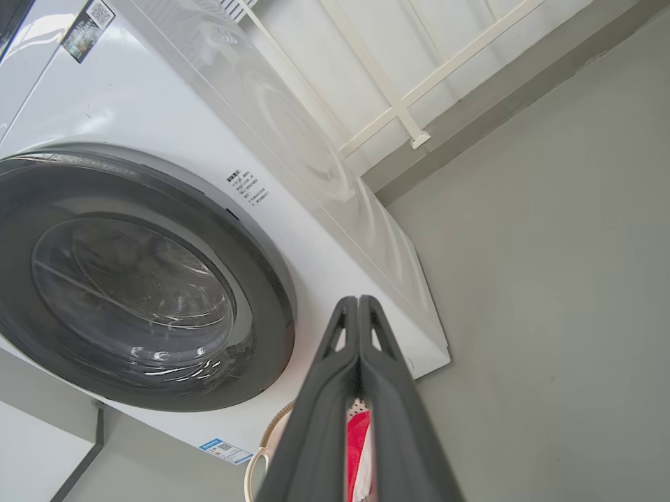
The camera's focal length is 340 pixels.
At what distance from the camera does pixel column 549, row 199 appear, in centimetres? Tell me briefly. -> The distance from the camera to pixel column 549, row 199 is 70.1 centimetres.
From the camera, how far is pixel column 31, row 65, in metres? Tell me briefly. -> In this image, the depth of pixel column 31, row 65 is roughly 0.356 metres.
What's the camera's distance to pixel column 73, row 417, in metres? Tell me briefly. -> In this image, the depth of pixel column 73, row 417 is roughly 1.512 metres.
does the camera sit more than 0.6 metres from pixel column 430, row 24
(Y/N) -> Y
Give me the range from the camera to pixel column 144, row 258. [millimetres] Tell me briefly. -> Pixel column 144, row 258 lies at roughly 510 millimetres from the camera.
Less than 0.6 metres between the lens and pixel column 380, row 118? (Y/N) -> N
